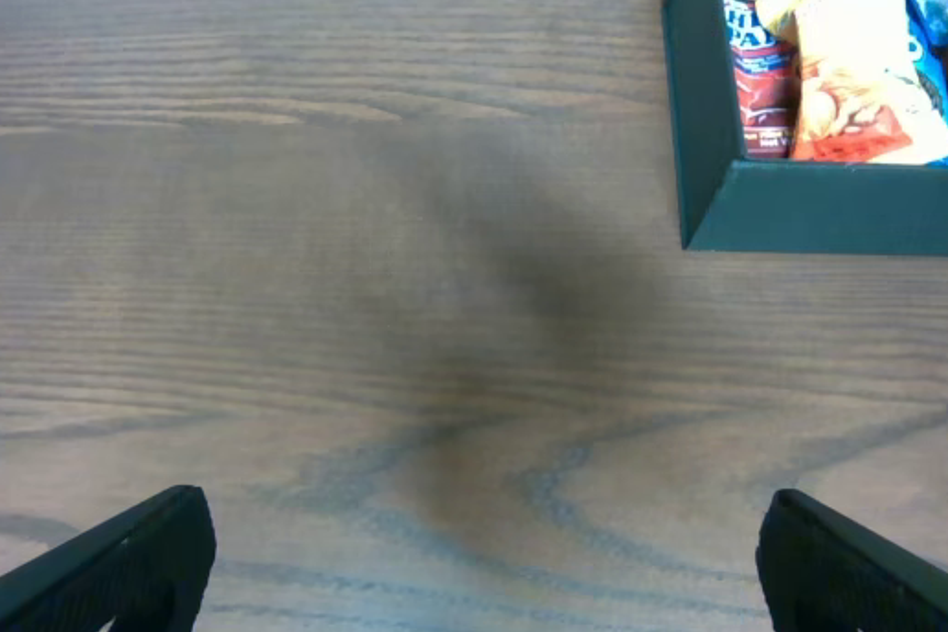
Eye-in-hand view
**Question:** How far must you still advance to be level with the blue Oreo pack at (930, 76), in mm? Answer in a sentence.
**Answer:** Looking down the gripper's axis, the fingertips are behind the blue Oreo pack at (930, 76) by 218mm.

**Question:** Please tell me how far I should go up or down in the tool frame to center on the blue Oreo pack at (930, 76). (Unit: mm) Answer in a sentence.
**Answer:** Measured in the wrist cam image, the blue Oreo pack at (930, 76)'s vertical distance from the end effector's aim line is 49mm up.

**Question:** In this picture, the blue Oreo pack at (930, 76) is left of the gripper or right? Answer in a sentence.
**Answer:** With respect to the fingers, the blue Oreo pack at (930, 76) is located on the right.

